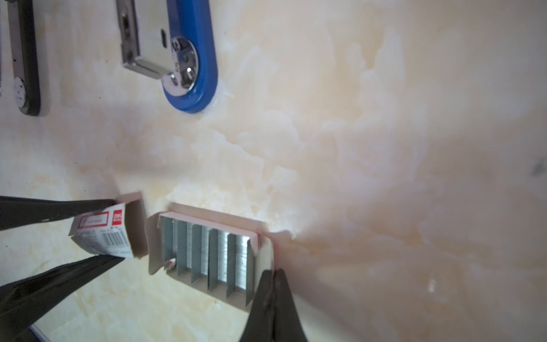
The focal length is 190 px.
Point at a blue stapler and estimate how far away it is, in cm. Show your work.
Pixel: (166, 29)
Edges: (122, 59), (214, 50)
Size in pixels = √((214 − 122)² + (59 − 50)²) = 92 px
Actual size ≈ 4.2 cm
Depth = focal length × actual size / size in pixels = 190 × 4.2 / 92 = 8.7 cm
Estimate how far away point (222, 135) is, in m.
0.108
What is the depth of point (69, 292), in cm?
12.5
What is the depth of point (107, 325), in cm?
18.7
